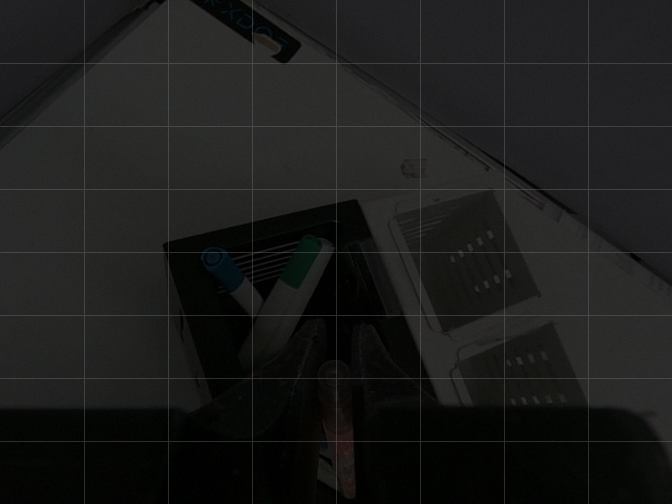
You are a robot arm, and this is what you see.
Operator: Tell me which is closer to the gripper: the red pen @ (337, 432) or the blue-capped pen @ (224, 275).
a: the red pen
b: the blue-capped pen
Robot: a
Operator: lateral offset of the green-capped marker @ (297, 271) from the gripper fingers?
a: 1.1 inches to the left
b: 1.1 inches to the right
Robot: a
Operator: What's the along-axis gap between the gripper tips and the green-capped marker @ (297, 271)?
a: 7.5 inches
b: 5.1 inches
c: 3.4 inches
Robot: c
